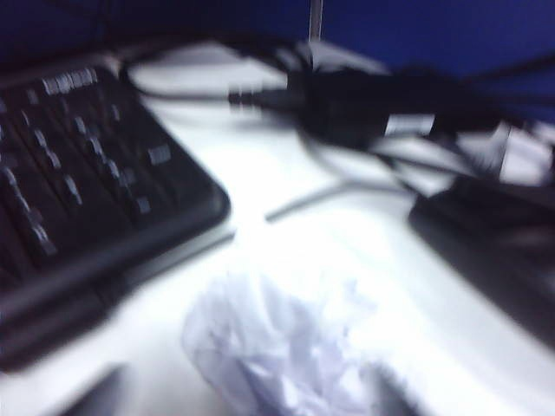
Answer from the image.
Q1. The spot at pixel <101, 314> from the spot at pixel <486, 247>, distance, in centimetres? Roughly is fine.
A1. Roughly 14 cm.

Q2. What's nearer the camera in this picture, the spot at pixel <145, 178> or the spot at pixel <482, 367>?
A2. Closer: the spot at pixel <482, 367>

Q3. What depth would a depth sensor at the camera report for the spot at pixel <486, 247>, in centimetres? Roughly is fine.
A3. Somewhere near 15 cm.

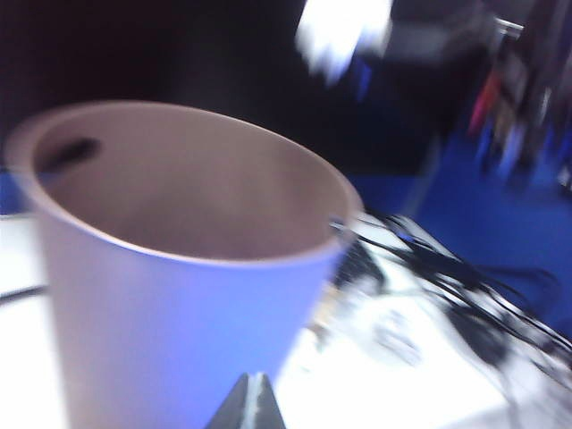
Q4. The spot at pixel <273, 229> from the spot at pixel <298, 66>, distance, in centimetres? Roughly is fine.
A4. Roughly 22 cm.

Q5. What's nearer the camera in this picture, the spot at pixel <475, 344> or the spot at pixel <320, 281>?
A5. Closer: the spot at pixel <320, 281>

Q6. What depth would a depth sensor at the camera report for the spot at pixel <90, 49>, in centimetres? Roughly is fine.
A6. Somewhere near 38 cm.

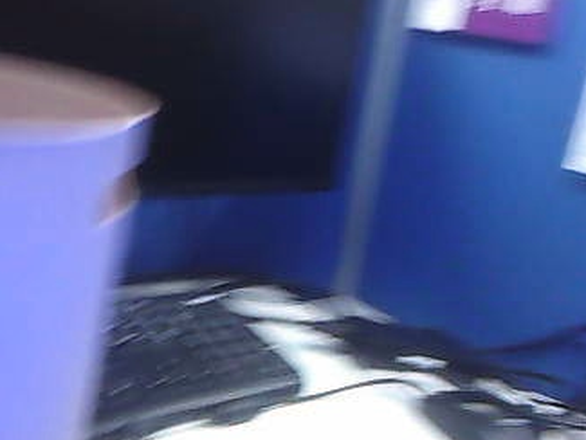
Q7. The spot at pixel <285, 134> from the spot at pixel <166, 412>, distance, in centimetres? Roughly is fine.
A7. Roughly 27 cm.

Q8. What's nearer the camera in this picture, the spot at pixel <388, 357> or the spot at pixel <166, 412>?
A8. Closer: the spot at pixel <166, 412>

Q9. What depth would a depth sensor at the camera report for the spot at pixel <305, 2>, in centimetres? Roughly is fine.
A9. Somewhere near 69 cm.

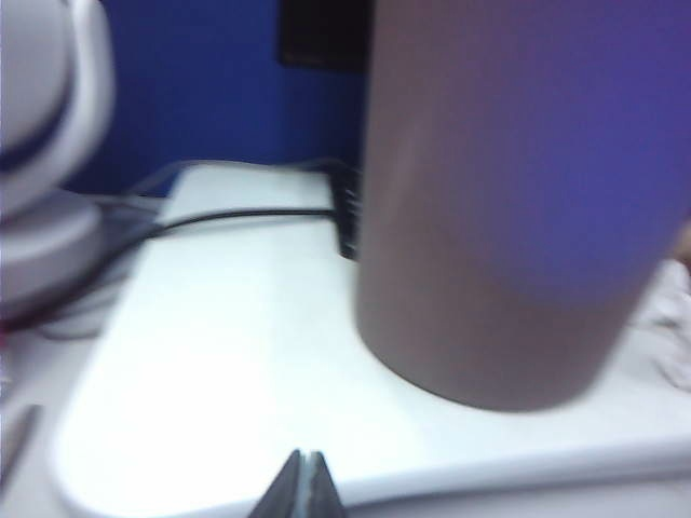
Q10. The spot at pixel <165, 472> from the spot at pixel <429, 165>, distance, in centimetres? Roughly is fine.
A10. Roughly 17 cm.

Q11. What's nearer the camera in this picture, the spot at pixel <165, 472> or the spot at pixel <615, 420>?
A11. Closer: the spot at pixel <165, 472>

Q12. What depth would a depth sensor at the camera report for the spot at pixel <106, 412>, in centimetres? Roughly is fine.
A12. Somewhere near 23 cm.

